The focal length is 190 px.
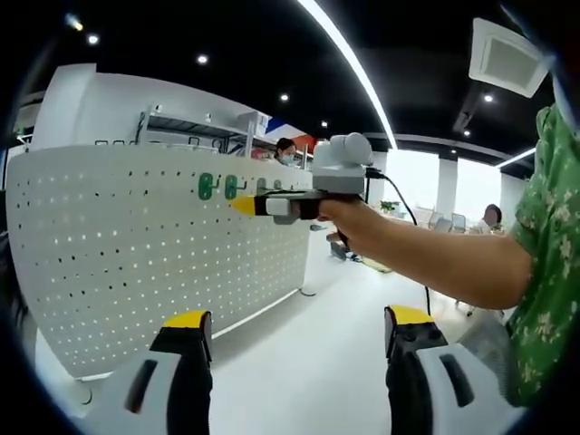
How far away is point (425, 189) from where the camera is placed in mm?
4723

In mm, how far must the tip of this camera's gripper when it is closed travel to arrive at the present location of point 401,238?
147

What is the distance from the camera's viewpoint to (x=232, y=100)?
274.7 centimetres

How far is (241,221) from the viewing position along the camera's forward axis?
362 mm

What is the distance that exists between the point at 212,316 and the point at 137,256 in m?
0.201

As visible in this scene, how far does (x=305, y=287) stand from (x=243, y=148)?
9.795ft

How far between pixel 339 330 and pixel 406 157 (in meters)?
6.136

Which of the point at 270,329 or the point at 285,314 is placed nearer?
the point at 270,329

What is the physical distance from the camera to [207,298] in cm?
31.9

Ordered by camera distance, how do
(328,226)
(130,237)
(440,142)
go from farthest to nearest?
(440,142) → (328,226) → (130,237)

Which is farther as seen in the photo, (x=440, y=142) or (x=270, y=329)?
(x=440, y=142)

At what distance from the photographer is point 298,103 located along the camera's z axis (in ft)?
11.323

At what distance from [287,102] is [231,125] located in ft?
4.421

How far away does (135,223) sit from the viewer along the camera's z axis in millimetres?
196

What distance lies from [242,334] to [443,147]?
257.17 inches

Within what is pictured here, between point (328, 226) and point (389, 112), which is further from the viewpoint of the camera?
point (389, 112)

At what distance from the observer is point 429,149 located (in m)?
4.435

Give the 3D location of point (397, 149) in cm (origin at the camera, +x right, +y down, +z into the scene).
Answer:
(316.8, -222.2, 500.6)

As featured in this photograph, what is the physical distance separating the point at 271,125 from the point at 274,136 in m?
0.247

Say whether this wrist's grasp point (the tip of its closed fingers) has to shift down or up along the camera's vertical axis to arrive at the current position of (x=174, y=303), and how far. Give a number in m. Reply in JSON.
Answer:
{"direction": "down", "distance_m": 0.088}

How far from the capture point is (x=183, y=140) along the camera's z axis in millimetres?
2215

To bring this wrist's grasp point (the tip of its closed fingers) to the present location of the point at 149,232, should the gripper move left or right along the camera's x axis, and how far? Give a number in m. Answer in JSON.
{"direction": "left", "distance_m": 0.204}

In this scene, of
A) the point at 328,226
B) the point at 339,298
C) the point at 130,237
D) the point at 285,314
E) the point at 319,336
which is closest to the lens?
the point at 130,237

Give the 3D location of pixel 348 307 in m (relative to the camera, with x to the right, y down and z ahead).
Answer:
(0.157, 0.250, 0.506)

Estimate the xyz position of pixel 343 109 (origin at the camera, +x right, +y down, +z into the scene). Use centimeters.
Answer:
(105.3, -245.5, 356.2)

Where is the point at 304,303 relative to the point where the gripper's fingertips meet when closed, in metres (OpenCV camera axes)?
(0.030, 0.186, 0.402)

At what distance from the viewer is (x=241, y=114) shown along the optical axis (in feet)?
8.913
